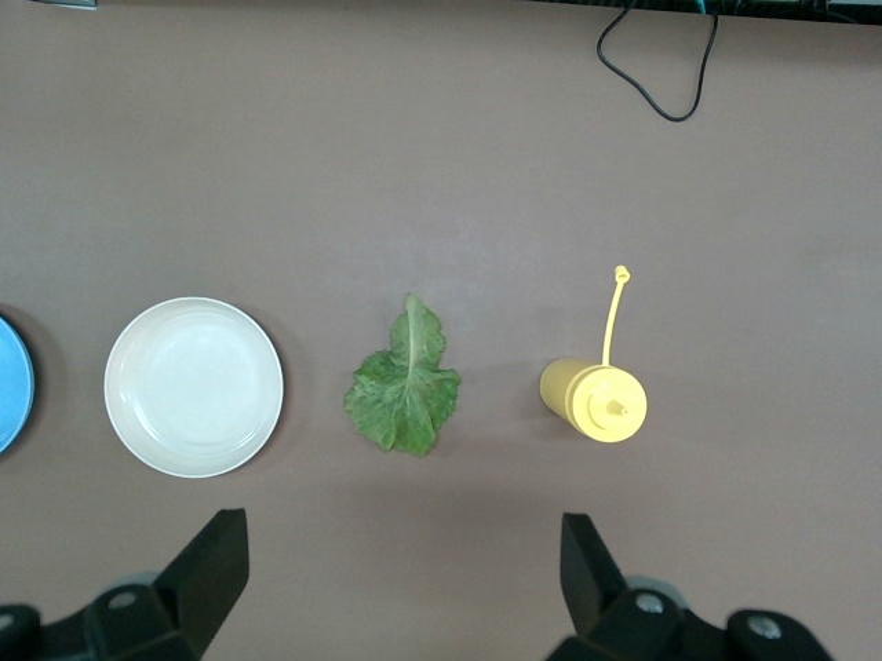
Question: Taking the yellow squeeze bottle at (596, 400) as zero, is the gripper's sideways error toward the camera's left or right?
Answer: left

Question: With x increasing rightward in the image, would sorting the list [the yellow squeeze bottle at (596, 400), the green lettuce leaf] by ascending x leave it unchanged?
Answer: no

